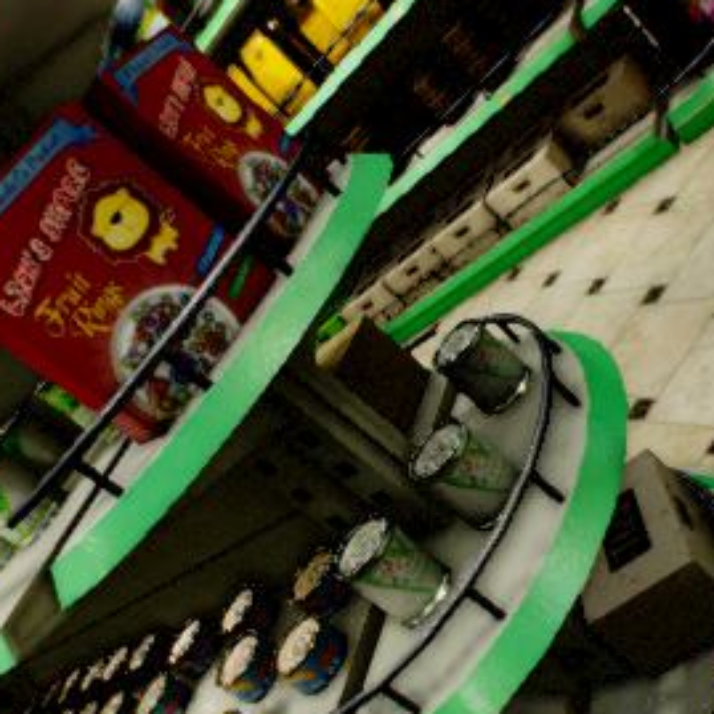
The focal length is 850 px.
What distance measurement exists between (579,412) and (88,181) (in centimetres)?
95

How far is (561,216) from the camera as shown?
4306 millimetres

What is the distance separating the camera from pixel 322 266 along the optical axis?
1284 mm

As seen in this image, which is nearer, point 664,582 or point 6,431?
point 664,582

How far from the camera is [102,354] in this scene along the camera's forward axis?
48.0 inches

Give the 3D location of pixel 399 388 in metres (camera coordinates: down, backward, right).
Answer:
(0.09, -2.20, 0.11)

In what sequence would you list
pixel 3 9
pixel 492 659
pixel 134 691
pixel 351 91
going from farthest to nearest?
pixel 351 91 → pixel 134 691 → pixel 492 659 → pixel 3 9

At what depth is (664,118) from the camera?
405 cm

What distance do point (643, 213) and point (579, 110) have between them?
737 mm

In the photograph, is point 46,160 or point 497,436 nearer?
point 46,160

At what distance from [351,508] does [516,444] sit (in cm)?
36

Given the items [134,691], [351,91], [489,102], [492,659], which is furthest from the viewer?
[351,91]

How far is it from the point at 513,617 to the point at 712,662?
2.14 feet

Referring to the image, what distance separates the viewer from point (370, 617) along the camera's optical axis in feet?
5.53

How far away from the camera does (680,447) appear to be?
2505mm

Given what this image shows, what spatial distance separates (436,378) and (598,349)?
0.56 m

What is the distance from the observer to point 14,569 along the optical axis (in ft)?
5.11

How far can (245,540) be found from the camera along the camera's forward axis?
2.00m

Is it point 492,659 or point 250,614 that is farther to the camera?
point 250,614

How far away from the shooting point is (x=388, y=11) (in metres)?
3.93

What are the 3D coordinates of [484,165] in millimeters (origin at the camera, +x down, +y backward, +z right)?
(-1063, -4927, 722)

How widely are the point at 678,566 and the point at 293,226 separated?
1.00 metres

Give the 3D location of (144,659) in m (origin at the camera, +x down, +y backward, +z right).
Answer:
(0.86, -2.33, -0.60)
